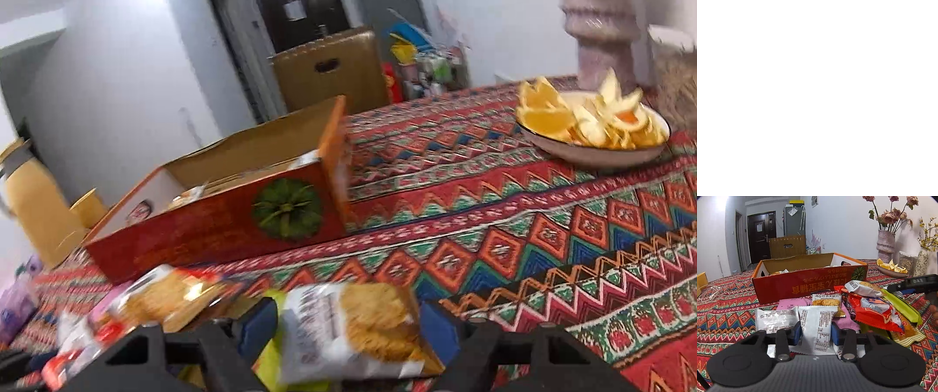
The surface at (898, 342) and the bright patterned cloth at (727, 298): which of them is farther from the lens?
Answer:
The bright patterned cloth at (727, 298).
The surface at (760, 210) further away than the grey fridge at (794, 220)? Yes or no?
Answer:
Yes.
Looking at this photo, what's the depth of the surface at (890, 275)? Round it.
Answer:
Around 43 cm.
